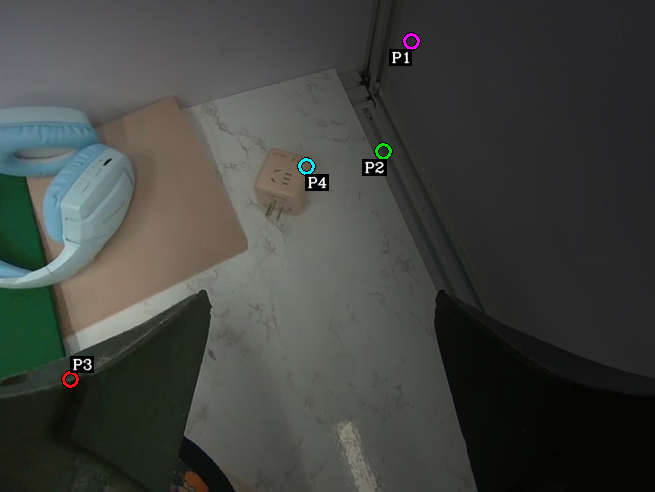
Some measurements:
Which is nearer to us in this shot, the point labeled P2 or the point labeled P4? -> The point labeled P4
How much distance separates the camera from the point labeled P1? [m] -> ~0.509 m
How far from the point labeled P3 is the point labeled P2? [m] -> ~0.545 m
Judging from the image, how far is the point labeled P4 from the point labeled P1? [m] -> ~0.216 m
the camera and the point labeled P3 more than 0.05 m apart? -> Yes
